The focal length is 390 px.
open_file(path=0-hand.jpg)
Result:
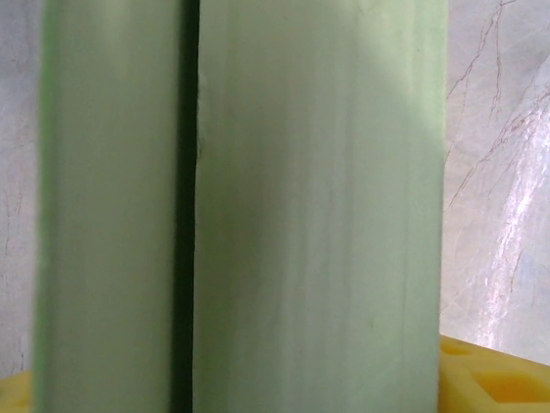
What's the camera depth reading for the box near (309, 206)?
6.1 cm
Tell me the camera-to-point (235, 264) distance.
6.1 cm
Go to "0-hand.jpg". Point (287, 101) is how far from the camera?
6.1 cm
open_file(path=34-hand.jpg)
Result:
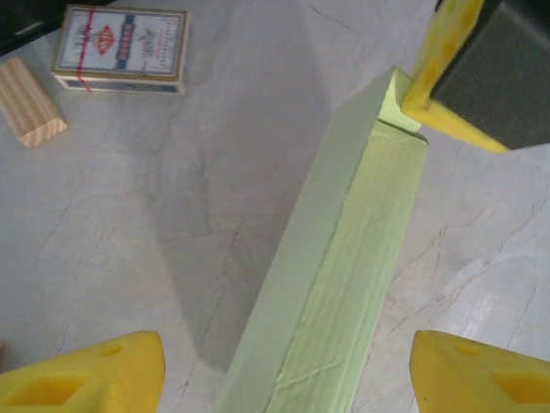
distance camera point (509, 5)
8.2 cm
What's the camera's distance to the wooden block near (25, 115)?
26.1 cm
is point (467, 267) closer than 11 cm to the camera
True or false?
false
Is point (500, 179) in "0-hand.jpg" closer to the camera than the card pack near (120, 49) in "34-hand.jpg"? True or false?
true
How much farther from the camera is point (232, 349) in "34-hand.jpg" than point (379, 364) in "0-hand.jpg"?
17.6 cm
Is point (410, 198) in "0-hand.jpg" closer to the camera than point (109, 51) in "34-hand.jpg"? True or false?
true
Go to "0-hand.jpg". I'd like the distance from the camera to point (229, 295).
6.1 cm
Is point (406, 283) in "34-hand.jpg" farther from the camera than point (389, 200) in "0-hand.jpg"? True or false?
true
